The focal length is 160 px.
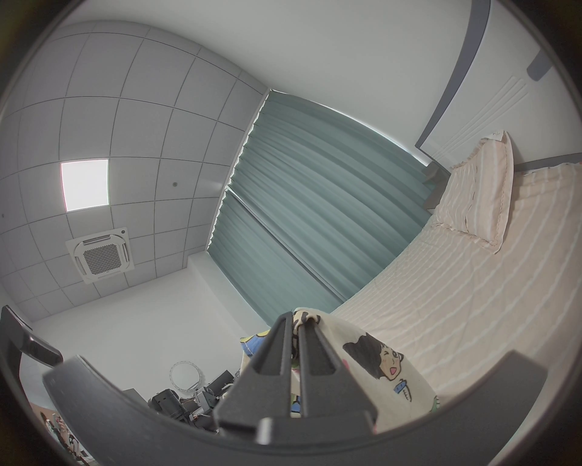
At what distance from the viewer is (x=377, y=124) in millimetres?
1157

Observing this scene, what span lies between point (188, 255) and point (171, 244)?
606 mm

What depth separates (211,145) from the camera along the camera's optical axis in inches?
72.99

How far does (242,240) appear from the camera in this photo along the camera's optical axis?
8.522ft

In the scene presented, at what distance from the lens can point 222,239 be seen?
9.557 feet

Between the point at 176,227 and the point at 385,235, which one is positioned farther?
the point at 176,227

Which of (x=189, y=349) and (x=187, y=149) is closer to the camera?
(x=187, y=149)

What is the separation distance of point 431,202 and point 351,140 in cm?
102.8

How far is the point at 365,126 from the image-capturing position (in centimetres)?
138.6

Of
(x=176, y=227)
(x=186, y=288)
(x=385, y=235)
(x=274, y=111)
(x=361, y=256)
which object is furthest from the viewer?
(x=186, y=288)

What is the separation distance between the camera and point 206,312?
8.577 feet

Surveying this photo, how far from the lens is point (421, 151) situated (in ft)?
3.278

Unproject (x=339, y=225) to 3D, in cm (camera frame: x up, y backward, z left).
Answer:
(8.7, -174.6, -55.1)

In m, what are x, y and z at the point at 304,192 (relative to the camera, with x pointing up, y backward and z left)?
(0.496, -1.876, -0.171)

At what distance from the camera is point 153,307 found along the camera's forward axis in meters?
2.085

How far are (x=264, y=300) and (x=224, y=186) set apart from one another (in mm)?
2116

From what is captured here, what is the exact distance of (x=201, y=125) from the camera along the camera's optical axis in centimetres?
154.5

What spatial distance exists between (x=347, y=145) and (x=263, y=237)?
65.82 inches

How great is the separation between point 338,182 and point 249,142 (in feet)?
4.958

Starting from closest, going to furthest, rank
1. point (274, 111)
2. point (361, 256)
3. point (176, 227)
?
point (361, 256)
point (274, 111)
point (176, 227)

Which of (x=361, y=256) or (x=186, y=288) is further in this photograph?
(x=186, y=288)

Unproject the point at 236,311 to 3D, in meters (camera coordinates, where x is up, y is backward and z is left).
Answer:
(-1.430, -2.609, 0.994)

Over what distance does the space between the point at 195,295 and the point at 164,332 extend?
983 mm
